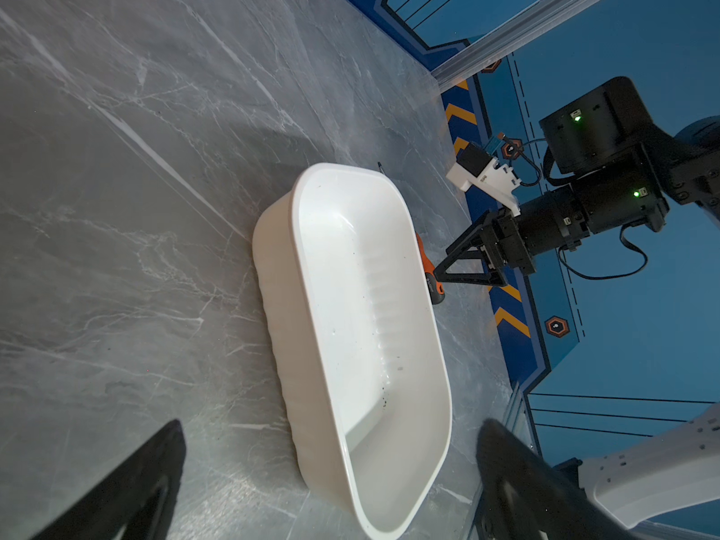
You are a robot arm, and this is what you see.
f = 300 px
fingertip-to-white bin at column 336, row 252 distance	22 centimeters
